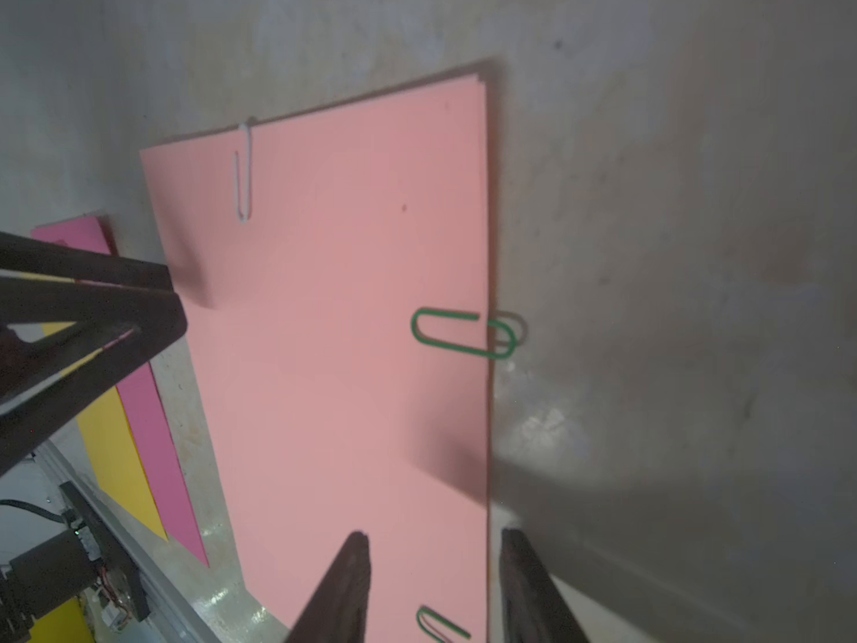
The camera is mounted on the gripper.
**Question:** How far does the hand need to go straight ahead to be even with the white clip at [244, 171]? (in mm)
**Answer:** 60

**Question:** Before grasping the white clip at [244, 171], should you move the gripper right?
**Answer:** nope

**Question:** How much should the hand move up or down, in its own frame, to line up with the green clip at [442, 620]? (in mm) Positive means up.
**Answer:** -43

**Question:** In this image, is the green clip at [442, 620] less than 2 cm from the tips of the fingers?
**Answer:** nope

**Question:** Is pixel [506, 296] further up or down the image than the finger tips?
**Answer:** up

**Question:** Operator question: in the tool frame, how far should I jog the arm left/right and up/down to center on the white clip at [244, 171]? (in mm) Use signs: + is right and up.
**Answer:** -59, 72

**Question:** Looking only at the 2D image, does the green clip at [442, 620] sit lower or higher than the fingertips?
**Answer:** lower

